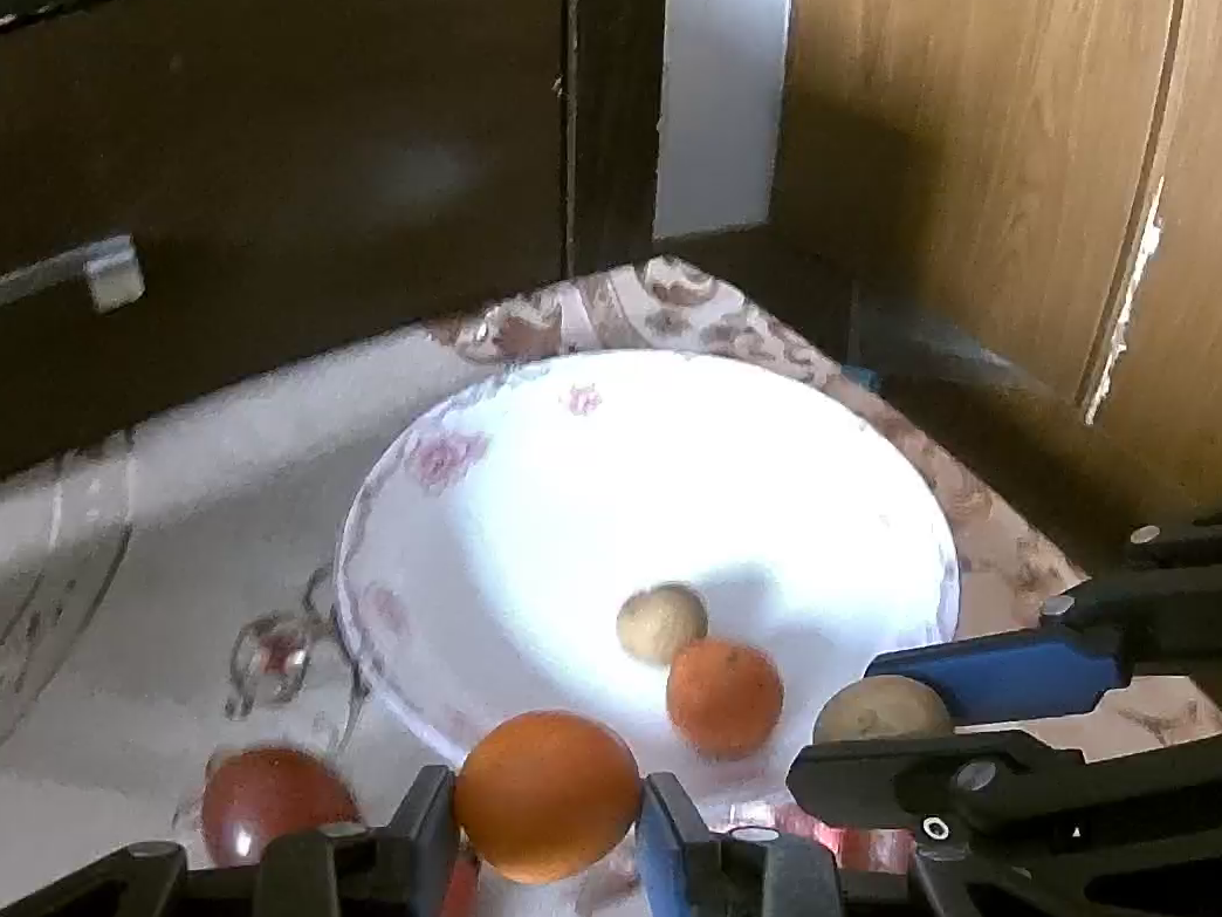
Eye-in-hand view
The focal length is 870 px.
If the tan fruit at (661, 621) and the metal handle were packed into a tray keeping their left-to-right order from the photo, which end would the metal handle go in, right or left?
=> left
If the arm adds an item to the right end of the row formed by the tan fruit at (661, 621) and the dark red tomato at (275, 802), which one does it go next to, the tan fruit at (661, 621) or the dark red tomato at (275, 802)?
=> the tan fruit
If you read the photo like a line of Hebrew text, does the metal handle come after or before the middle?
=> after
Someone directly behind the camera, looking where it looks, wants to face the wooden cupboard at (1127, 103). Should they turn right or left?
=> right
Suppose the dark red tomato at (275, 802) leans over sideways onto the orange fruit at (548, 794). Which side of the dark red tomato at (275, 802) should be propped, left or right, camera's view?
=> right
